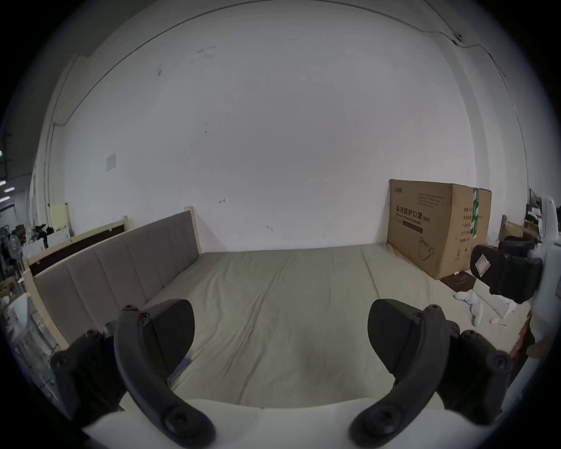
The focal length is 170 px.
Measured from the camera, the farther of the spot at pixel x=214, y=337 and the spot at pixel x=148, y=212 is the spot at pixel x=148, y=212.
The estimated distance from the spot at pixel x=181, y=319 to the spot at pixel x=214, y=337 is 53.9 centimeters.
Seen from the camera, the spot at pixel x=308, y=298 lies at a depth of 65.2 centimeters.
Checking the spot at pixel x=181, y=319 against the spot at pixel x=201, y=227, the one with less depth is the spot at pixel x=181, y=319.
